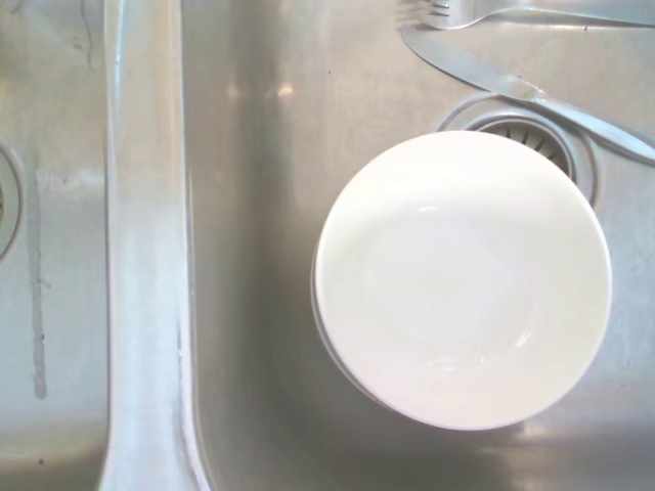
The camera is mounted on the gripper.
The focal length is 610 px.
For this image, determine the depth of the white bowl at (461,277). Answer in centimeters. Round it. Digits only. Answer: 34
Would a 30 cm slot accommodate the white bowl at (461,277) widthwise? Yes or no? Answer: Yes.
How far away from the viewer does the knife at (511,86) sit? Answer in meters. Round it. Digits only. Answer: 0.42
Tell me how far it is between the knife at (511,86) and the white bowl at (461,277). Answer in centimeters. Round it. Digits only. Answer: 16
